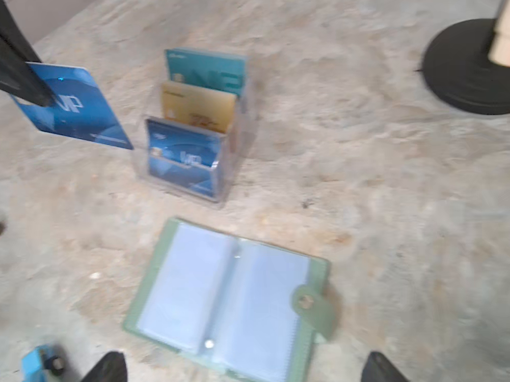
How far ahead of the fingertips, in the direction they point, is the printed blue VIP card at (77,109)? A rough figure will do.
5 in
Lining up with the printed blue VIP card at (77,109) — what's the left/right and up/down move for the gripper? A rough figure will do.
left 4 in, up 1 in
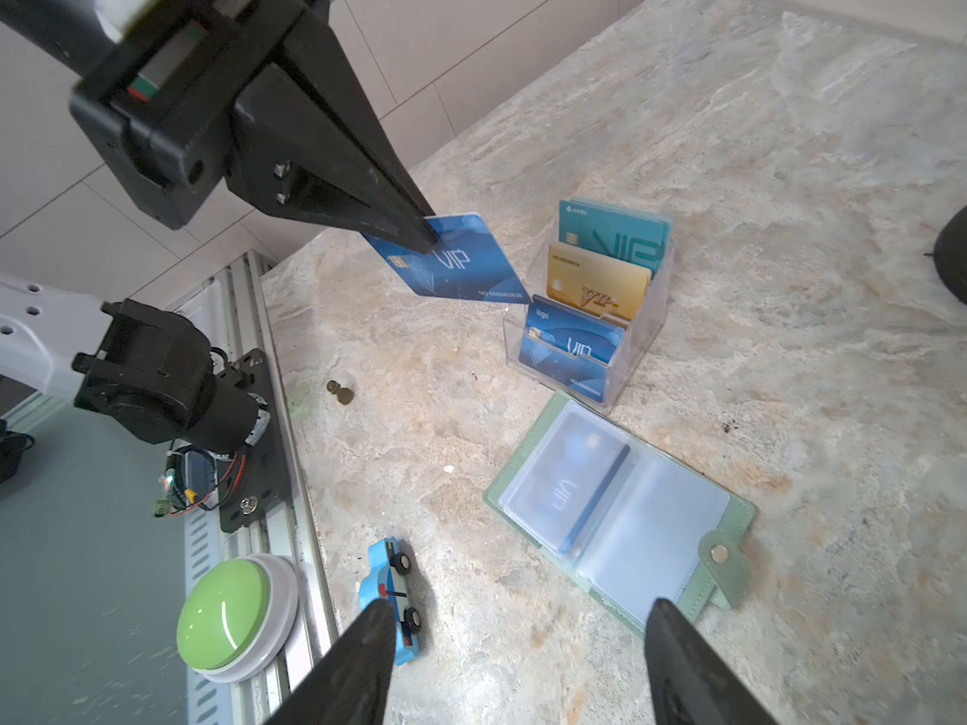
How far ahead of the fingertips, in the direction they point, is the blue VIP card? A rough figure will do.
5 in
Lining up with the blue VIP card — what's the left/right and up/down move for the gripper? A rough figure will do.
left 1 in, up 2 in
